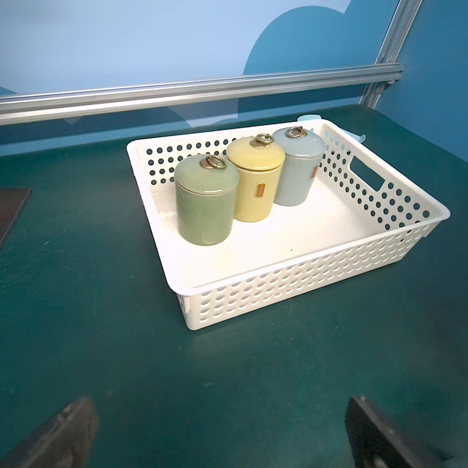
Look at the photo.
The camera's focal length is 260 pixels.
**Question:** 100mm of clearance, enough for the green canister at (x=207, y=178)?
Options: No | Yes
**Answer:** Yes

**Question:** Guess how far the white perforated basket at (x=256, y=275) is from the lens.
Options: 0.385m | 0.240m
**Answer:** 0.240m

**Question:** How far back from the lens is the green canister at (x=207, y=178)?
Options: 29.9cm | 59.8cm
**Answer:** 29.9cm

